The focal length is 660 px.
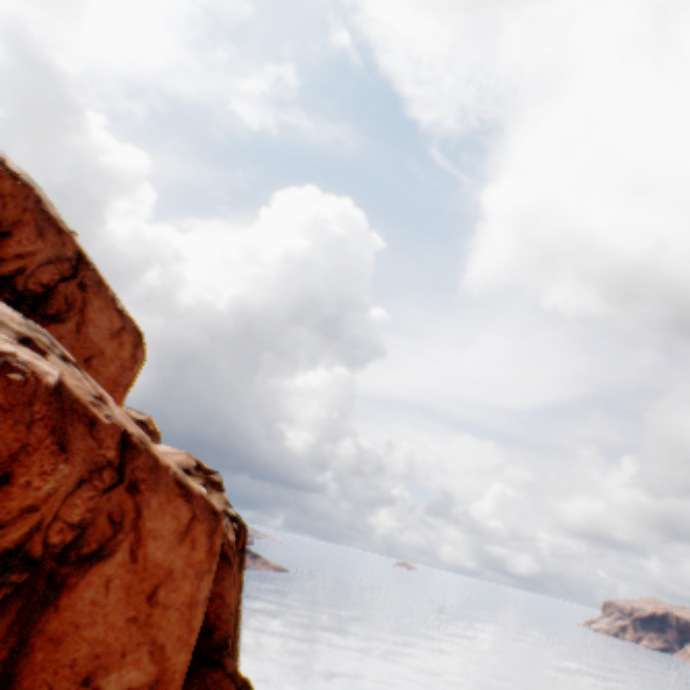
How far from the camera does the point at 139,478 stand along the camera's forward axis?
2069cm

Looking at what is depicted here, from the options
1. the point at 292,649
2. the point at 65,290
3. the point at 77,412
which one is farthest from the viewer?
the point at 292,649

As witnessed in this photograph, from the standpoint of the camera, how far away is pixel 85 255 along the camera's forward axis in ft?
112

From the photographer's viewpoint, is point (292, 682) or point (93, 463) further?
point (292, 682)

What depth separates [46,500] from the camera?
1534cm

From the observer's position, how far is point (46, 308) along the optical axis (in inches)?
1249

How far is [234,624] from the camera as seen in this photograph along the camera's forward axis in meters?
36.4

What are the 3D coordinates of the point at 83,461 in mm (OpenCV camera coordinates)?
(-6259, 2965, 16933)

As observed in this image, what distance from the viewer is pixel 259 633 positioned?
252 ft

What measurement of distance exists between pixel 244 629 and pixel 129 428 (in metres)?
64.5

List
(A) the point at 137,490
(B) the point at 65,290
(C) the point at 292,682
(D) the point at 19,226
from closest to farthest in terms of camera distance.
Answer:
(A) the point at 137,490 → (D) the point at 19,226 → (B) the point at 65,290 → (C) the point at 292,682

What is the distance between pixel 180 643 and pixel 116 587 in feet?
12.7

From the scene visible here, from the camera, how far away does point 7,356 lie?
15573mm

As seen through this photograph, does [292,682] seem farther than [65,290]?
Yes

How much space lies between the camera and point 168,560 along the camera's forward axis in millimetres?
21693

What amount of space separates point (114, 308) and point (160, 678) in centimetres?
2023

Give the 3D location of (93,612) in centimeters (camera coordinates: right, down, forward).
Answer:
(-680, 750, 1879)

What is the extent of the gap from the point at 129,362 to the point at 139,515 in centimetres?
1796

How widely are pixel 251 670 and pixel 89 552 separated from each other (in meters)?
46.2

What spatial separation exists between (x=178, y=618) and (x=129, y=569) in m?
3.19

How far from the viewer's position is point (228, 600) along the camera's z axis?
1228 inches

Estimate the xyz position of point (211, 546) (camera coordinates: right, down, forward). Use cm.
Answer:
(-472, 751, 2454)
